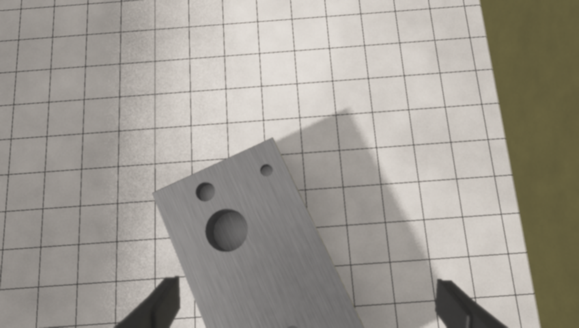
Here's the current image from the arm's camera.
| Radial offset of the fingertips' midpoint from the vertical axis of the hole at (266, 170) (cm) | 6.5 |
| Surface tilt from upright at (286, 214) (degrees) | 90 |
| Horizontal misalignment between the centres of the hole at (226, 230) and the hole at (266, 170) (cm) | 4.2 |
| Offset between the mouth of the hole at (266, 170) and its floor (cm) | 0.7 |
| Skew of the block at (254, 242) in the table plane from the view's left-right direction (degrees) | 65 |
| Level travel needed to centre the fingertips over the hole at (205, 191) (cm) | 7.6 |
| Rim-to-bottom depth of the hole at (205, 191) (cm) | 1.0 |
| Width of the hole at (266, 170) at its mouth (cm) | 0.8 |
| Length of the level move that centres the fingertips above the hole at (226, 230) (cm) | 5.2 |
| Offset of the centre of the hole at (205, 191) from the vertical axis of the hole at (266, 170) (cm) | 3.9 |
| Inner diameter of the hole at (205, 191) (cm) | 1.2 |
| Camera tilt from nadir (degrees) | 12 |
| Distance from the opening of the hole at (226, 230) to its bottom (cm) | 2.4 |
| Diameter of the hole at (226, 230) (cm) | 2.5 |
